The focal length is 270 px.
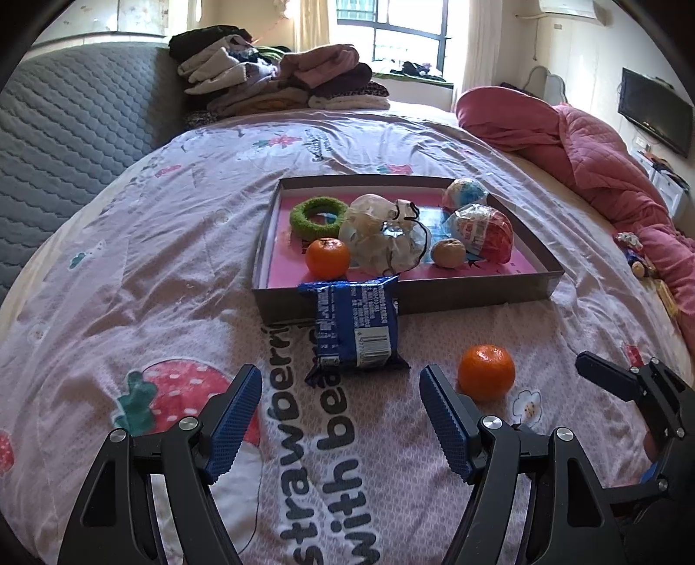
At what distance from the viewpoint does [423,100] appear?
2237 millimetres

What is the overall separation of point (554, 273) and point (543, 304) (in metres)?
0.035

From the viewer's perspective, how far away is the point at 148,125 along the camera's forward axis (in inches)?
26.09

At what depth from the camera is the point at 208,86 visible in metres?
0.803

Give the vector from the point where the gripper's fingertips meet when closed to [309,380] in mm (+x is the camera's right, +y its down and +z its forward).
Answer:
(-22, 19, 39)

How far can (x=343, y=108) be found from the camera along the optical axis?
0.976 m

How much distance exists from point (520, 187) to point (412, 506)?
59.4 centimetres

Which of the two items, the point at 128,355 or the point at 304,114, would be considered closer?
the point at 128,355

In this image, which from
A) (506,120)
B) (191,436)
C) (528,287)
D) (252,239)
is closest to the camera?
(191,436)

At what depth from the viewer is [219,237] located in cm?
28.1

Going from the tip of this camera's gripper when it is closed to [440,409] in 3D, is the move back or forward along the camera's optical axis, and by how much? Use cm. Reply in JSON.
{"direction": "back", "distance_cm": 4.1}

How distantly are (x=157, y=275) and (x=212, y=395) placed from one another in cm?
16.5

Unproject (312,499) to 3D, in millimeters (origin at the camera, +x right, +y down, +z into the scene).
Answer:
(-17, 113, 119)

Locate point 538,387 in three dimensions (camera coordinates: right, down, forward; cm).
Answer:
(15.3, 7.0, 16.1)

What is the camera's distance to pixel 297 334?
0.649 feet

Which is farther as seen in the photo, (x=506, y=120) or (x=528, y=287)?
(x=506, y=120)

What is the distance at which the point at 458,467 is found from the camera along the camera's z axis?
0.067 m

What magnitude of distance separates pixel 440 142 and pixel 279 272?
1.977 ft

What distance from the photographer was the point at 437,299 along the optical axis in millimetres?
207

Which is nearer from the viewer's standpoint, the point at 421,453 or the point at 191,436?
the point at 191,436

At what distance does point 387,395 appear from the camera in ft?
0.538

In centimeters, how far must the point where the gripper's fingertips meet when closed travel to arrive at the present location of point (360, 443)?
5.5

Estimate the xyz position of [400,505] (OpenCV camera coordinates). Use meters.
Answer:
(0.033, 0.118, 0.117)

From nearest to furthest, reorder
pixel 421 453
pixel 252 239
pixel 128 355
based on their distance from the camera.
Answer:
1. pixel 421 453
2. pixel 128 355
3. pixel 252 239

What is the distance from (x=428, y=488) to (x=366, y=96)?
135.7cm

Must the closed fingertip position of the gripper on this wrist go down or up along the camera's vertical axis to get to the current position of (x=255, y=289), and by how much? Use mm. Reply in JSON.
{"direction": "up", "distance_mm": 41}

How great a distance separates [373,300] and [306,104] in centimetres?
124.7
